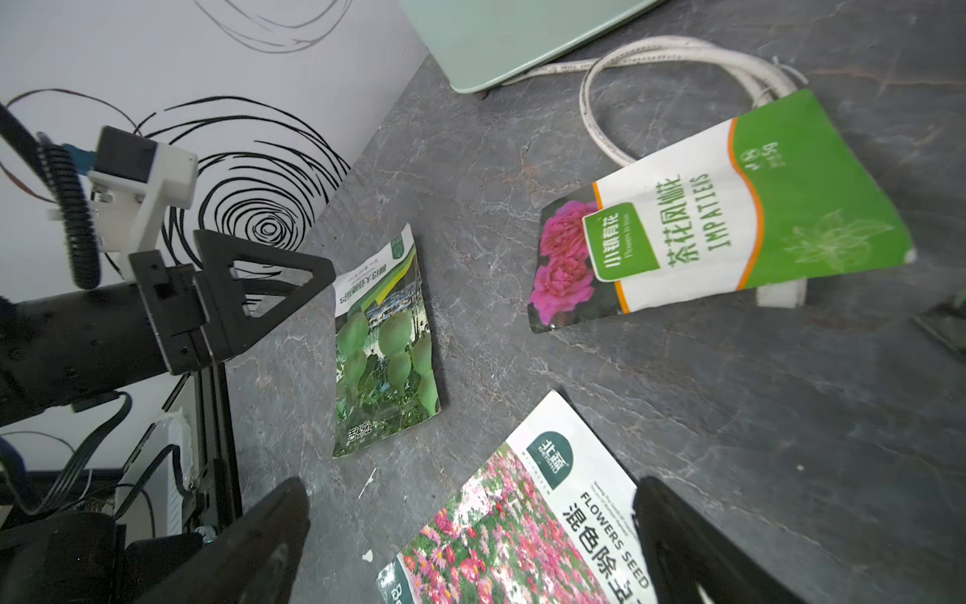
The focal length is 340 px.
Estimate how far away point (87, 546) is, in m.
0.265
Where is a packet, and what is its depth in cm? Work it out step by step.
Pixel: (387, 397)
Edge pixels: (386, 245), (386, 437)
Size in pixels = 437 - 245 = 192 px
Physical size ≈ 17.2 cm
Depth = focal length * physical size / size in pixels = 340 * 17.2 / 192 = 30.5 cm
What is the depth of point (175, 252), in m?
0.456
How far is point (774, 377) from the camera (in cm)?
15.3
